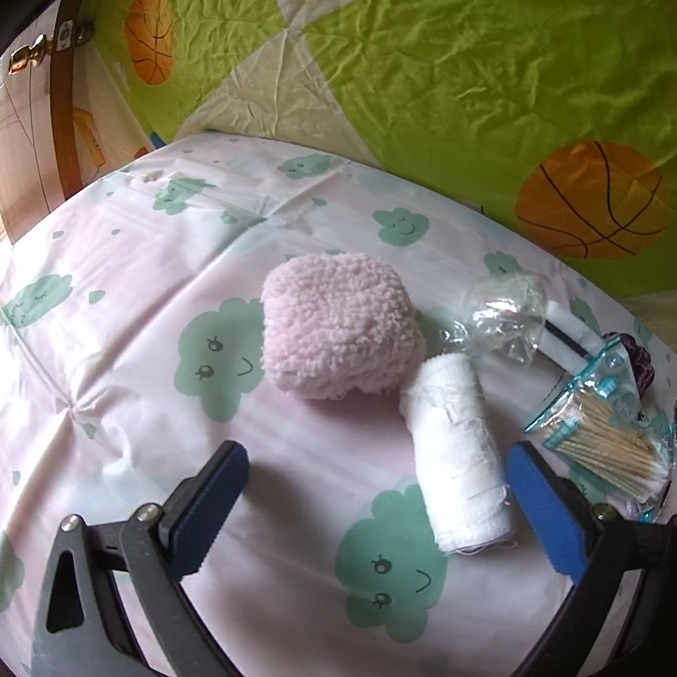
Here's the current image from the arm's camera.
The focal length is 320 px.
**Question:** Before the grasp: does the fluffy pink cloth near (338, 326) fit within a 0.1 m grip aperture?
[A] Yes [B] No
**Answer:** A

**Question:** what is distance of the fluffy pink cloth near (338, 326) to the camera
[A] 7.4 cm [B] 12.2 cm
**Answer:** B

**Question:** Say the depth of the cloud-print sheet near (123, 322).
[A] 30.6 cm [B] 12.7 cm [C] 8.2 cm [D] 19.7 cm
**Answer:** B

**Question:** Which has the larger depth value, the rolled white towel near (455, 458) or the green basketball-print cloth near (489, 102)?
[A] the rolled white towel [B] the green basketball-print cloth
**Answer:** B

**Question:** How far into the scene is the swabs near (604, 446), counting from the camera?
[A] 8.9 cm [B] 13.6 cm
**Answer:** B

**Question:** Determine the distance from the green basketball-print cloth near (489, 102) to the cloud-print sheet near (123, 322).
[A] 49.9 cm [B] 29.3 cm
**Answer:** B

